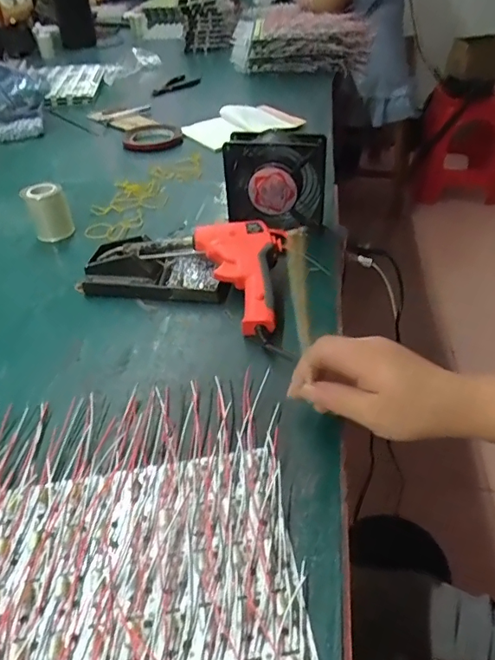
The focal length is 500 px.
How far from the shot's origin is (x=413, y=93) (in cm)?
226.8

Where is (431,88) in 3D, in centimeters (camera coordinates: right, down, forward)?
(80.2, -105.1, 218.3)

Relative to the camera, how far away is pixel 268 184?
61.6 centimetres

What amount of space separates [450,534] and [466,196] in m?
1.53

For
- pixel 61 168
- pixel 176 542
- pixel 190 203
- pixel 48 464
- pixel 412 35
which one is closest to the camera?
pixel 176 542

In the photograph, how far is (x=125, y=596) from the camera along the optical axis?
1.046 feet

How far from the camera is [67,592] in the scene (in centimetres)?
32.0

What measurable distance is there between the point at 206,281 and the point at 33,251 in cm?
27.0

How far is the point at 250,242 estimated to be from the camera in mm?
560

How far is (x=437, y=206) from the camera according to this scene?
227.8cm

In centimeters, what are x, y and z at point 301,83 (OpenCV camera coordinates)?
(12.8, -58.2, 118.4)

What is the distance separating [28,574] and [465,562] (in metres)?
1.47

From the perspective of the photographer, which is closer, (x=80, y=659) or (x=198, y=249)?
(x=80, y=659)

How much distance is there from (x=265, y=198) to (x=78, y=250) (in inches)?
10.40

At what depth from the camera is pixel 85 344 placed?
1.677ft

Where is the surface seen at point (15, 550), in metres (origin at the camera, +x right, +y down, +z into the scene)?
(-0.161, 0.152, 0.346)

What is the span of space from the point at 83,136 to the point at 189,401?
2.537ft

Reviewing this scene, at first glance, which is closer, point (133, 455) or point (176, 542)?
point (176, 542)

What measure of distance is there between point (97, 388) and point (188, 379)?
0.279 ft

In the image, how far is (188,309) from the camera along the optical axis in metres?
0.55

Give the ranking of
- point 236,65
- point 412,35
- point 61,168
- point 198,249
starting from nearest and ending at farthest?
point 198,249, point 61,168, point 236,65, point 412,35

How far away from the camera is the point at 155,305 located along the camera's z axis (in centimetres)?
55.6
